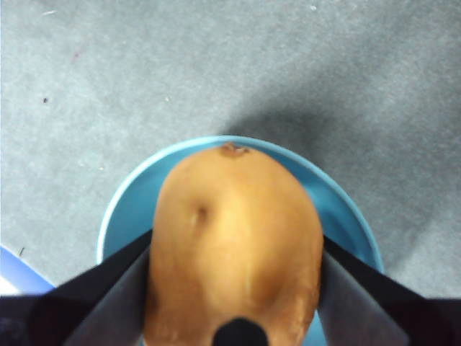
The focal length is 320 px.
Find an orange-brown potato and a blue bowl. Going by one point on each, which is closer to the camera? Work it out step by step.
Orange-brown potato: at (238, 239), depth ≈ 7.9 cm
Blue bowl: at (128, 215), depth ≈ 15.1 cm
Depths: 7.9 < 15.1
Answer: orange-brown potato
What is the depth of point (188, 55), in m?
0.179
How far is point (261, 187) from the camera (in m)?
0.088
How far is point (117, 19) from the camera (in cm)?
18.6
